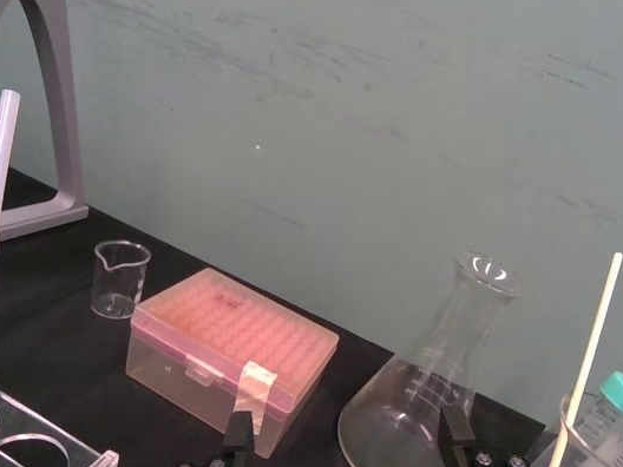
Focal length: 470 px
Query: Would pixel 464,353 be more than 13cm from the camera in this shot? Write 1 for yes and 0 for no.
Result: 1
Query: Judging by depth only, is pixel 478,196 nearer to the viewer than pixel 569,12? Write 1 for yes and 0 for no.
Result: 0
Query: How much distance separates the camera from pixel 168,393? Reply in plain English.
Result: Around 29.1cm.
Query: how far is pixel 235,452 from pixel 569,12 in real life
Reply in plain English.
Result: The distance is about 58.9cm.
